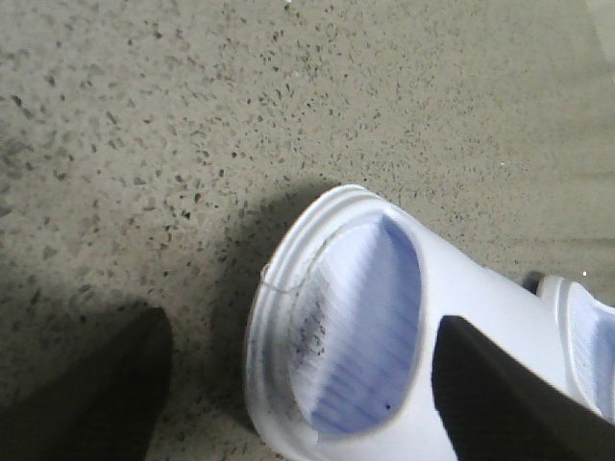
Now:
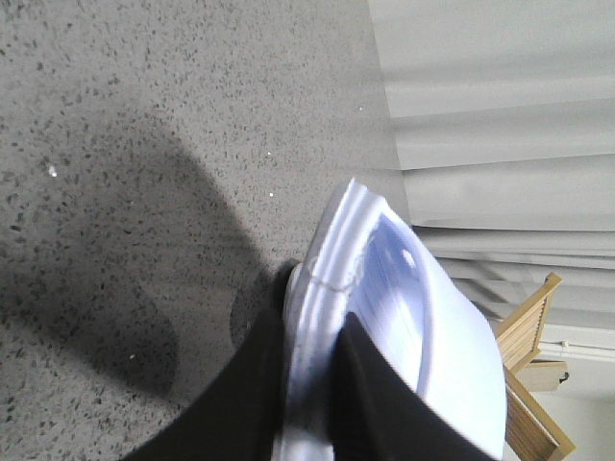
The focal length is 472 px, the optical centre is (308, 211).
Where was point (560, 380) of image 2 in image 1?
out of view
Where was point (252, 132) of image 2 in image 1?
[485, 144]
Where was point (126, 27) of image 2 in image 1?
[382, 69]
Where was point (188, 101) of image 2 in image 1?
[431, 123]
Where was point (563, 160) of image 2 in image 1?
out of view
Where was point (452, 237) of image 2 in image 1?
out of view
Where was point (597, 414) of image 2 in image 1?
out of view
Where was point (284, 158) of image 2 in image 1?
[517, 167]
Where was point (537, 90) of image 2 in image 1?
out of view
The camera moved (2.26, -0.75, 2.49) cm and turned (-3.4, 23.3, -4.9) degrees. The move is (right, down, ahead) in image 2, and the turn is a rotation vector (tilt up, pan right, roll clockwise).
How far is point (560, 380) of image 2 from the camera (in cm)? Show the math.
Match in image 1: out of view, so can't triangulate
Estimated depth ~ 161.5 cm
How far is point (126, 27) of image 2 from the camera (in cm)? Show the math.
Match in image 1: (382, 69)
Lens distortion: small
Without the rotation = (382, 69) rotated by (3.4, -23.3, 4.9) degrees = (200, 34)
Shift in x = 200 - 126 = 74 px
Pixels from centre = 200 - 308 = -108 px
Depth = (focal length * move right - pixels from centre * move ahead) / shift = (472 * 2.26 - (-108) * 2.49) / 74 = (1066.72 - (-268.92)) / 74 = 1335.64 / 74 = 18.0 cm
